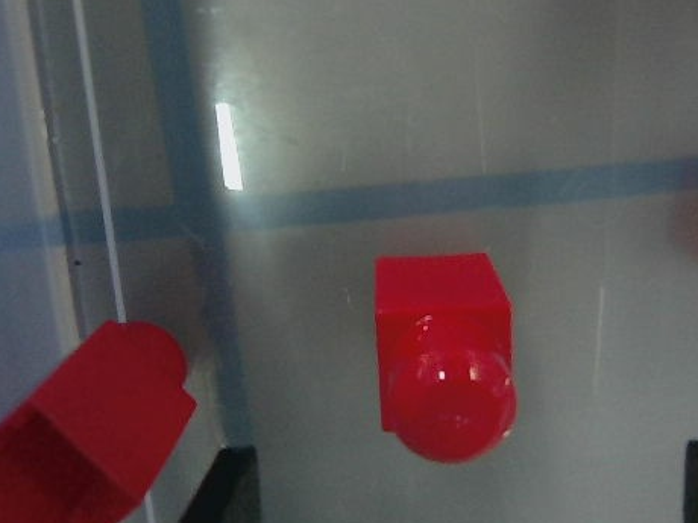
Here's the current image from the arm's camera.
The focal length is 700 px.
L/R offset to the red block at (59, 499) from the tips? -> Left by 0.088 m
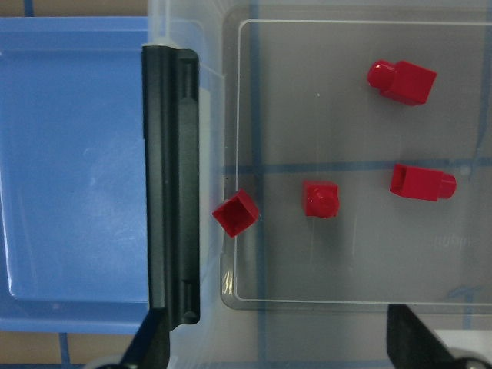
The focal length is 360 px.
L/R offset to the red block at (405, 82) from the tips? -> Right by 0.135 m
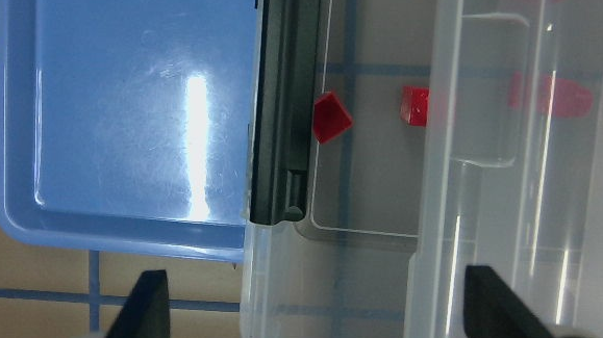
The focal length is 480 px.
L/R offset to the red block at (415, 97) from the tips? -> Right by 0.099 m
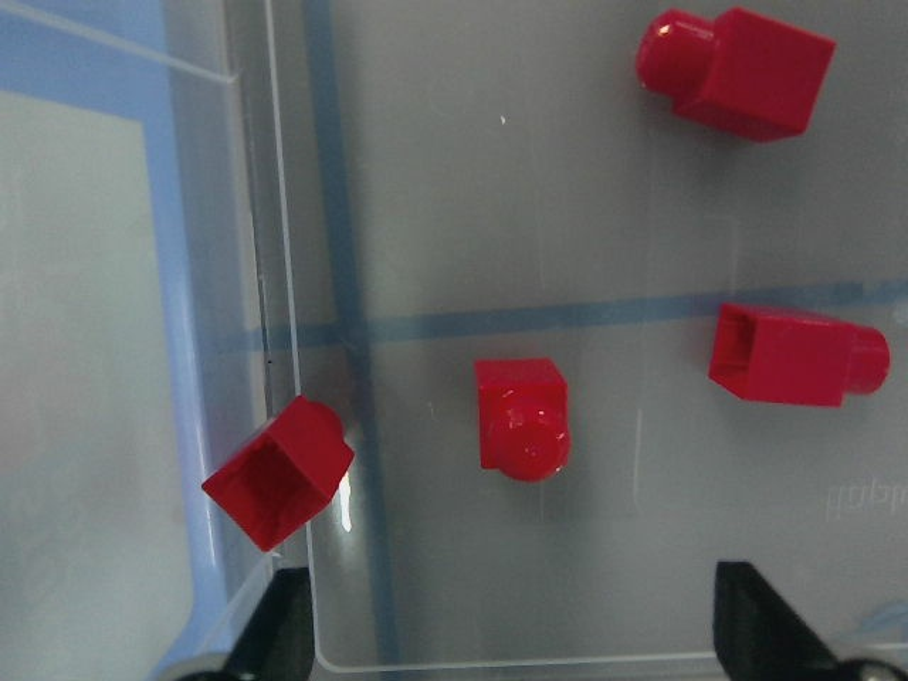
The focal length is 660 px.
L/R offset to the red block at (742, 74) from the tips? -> Right by 0.079 m
